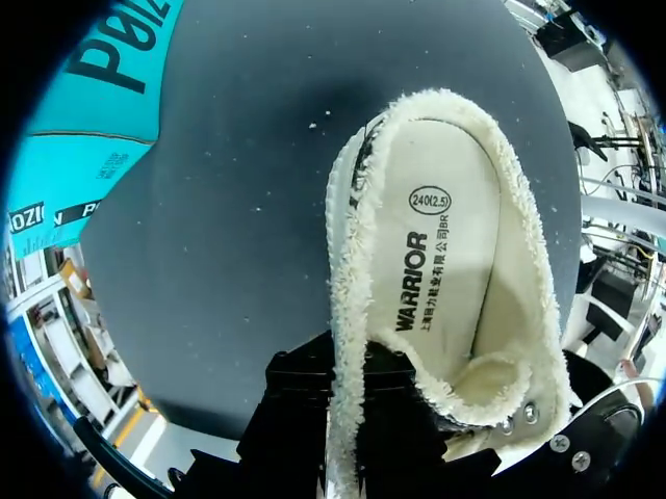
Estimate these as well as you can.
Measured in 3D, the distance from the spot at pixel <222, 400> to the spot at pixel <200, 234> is 191 mm.
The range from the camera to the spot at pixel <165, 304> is 155 mm.
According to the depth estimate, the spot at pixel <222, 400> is 186 mm from the camera.
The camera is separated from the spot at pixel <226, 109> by 116 mm.
